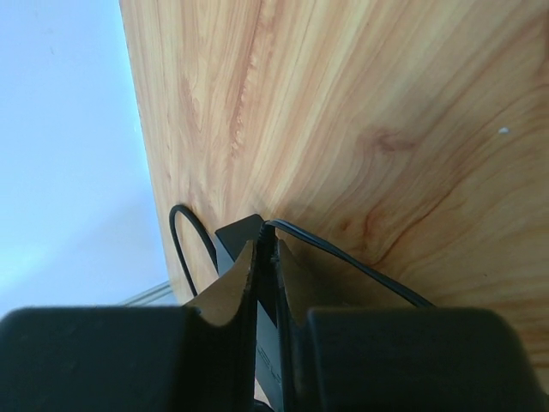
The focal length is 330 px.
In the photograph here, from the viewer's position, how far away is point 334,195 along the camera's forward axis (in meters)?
0.110

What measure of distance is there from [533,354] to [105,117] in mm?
420

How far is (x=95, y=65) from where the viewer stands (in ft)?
1.069

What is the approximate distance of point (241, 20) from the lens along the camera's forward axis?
121mm

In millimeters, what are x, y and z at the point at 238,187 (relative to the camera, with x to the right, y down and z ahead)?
(-18, -10, 188)

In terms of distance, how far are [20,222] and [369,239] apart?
0.520 metres

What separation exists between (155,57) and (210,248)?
0.525 ft

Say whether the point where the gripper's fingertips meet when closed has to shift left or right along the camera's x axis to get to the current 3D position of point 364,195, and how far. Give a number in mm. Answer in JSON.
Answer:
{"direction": "right", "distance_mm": 29}

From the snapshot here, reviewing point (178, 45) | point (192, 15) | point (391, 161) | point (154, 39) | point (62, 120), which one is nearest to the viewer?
point (391, 161)

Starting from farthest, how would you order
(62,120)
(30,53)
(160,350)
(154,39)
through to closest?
(62,120)
(30,53)
(154,39)
(160,350)

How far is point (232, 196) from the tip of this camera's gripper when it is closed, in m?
0.061

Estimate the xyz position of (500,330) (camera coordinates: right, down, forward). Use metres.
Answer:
(0.023, 0.013, 0.033)

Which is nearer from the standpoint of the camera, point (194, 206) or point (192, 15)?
point (192, 15)

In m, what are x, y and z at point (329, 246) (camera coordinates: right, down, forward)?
(0.021, 0.015, 0.119)

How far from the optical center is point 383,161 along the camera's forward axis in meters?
0.086

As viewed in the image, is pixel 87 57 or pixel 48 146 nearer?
pixel 87 57

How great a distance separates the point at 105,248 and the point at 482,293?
0.671 m

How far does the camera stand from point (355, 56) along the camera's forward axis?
8.1 cm

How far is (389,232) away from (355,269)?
0.027m

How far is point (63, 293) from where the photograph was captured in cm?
70.3

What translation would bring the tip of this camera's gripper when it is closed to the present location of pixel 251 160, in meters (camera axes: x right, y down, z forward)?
(-0.008, -0.041, 0.009)

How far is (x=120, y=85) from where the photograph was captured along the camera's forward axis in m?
0.356

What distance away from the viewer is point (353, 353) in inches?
1.23

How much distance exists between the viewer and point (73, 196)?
0.470m

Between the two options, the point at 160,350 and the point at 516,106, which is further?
the point at 516,106

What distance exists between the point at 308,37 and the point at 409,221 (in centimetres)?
5.8

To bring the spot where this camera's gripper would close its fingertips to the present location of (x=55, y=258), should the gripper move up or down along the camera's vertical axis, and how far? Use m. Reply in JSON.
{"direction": "down", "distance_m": 0.075}
